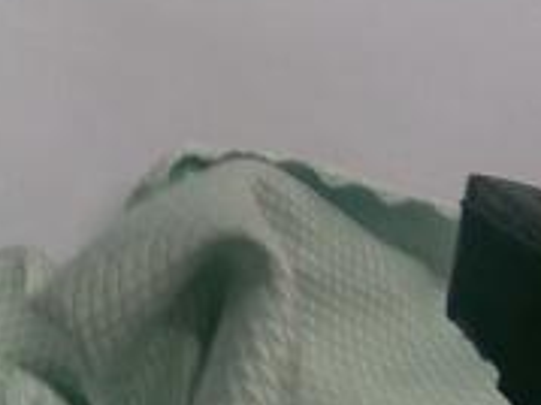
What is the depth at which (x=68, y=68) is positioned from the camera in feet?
0.59

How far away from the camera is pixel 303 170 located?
7.05 inches

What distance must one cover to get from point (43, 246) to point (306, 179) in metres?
0.07

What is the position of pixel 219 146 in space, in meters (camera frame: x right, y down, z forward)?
(-0.014, -0.015, 0.179)

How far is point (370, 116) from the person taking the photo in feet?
0.64

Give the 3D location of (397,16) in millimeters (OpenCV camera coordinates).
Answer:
(38, -57, 212)

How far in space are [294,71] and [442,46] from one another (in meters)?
0.05

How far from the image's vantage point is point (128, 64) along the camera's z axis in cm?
18.4

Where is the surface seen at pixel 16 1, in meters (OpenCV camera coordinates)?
(-0.076, -0.061, 0.186)

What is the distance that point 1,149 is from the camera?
0.541ft

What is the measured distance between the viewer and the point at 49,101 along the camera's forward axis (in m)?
0.17

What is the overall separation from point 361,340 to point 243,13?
10.2 cm

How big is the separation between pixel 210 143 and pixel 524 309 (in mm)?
107

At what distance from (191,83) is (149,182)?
34mm

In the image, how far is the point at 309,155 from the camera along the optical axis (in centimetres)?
18.4

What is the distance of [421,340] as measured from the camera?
163 millimetres

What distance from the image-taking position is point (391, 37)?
20.8 cm
